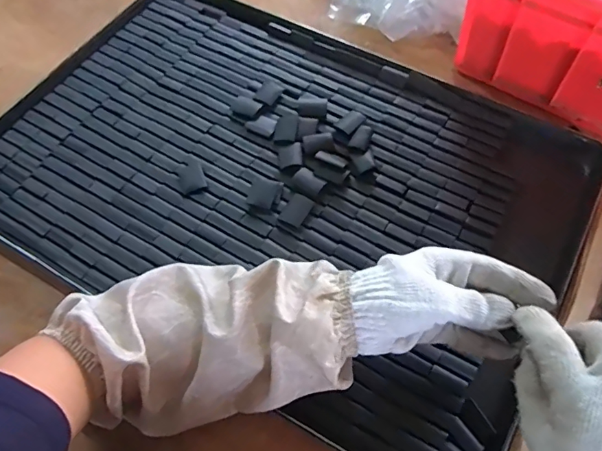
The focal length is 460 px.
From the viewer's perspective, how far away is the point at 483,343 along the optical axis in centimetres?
34.5

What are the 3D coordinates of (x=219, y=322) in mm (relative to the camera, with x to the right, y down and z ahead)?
(-57, 68, 325)

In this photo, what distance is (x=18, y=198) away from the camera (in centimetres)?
48.9

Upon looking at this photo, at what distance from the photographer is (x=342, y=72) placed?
0.55 m

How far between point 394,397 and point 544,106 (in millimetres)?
373

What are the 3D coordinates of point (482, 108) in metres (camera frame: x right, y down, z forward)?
(0.202, -0.129, 0.502)

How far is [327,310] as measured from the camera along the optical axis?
0.30 metres

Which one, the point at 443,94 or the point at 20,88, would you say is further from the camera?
the point at 20,88

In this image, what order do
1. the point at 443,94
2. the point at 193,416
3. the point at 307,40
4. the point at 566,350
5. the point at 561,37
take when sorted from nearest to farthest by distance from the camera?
the point at 566,350
the point at 193,416
the point at 561,37
the point at 443,94
the point at 307,40

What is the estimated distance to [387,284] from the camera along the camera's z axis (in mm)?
309

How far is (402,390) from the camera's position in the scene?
1.244 feet

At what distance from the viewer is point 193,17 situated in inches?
23.97

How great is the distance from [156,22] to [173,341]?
1.459 feet

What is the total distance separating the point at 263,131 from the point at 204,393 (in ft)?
0.93

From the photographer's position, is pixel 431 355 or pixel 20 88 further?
pixel 20 88

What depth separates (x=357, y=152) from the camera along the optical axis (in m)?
0.48

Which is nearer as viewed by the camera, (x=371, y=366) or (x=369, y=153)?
(x=371, y=366)

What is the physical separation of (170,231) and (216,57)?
238 mm

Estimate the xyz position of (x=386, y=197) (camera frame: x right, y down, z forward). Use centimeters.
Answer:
(8.7, -2.8, 45.9)

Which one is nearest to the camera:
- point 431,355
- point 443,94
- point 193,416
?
point 193,416

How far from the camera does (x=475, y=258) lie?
1.070 feet

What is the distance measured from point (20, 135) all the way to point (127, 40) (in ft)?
0.56

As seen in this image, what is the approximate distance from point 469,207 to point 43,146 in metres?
0.45
